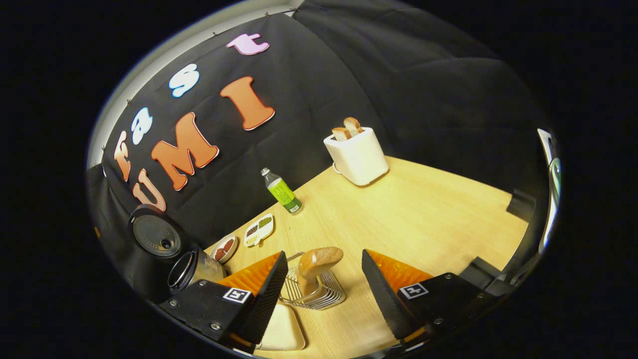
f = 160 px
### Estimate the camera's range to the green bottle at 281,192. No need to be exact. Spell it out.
fifty-one centimetres

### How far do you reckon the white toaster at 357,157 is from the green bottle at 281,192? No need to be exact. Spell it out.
twenty-seven centimetres

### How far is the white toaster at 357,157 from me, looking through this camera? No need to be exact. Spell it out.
forty-one centimetres

